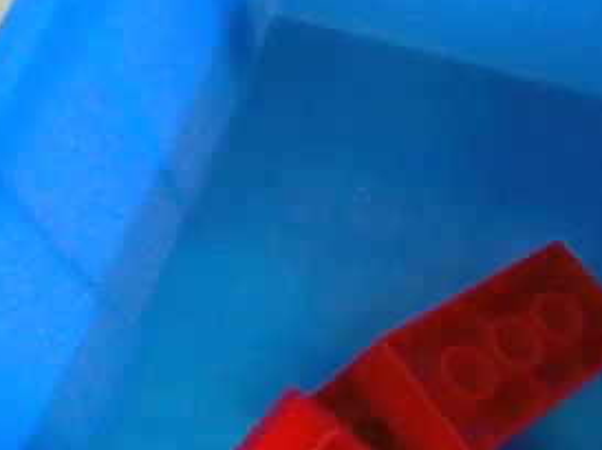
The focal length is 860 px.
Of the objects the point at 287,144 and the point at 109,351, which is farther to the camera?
the point at 287,144

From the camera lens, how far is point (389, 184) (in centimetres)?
25.3

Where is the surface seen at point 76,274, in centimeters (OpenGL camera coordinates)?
(-5.1, -1.1, -19.1)

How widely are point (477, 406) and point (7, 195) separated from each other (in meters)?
0.106

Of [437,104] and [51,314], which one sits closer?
[51,314]

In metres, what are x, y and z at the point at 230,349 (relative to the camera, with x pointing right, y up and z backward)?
(-0.020, -0.034, -0.238)

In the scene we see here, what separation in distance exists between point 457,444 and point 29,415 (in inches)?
3.64

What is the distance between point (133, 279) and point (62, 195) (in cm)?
5.7

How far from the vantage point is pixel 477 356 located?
7.57 inches

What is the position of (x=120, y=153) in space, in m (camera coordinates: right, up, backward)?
(-0.042, 0.017, -0.196)

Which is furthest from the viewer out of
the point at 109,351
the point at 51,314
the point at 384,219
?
the point at 384,219

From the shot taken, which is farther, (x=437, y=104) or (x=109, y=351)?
(x=437, y=104)

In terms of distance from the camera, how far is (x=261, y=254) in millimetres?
248

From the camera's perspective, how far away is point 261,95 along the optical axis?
26.5cm

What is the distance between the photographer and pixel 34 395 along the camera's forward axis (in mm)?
189

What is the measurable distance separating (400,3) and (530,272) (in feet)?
0.290

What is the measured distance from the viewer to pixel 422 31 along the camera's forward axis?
0.845 feet

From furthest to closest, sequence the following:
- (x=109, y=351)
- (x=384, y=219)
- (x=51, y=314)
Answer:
(x=384, y=219) → (x=109, y=351) → (x=51, y=314)

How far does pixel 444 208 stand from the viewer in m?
0.250

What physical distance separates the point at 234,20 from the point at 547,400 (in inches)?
5.09

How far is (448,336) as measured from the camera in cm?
19.6

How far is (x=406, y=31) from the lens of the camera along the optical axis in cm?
26.0

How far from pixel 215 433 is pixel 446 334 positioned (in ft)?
0.237
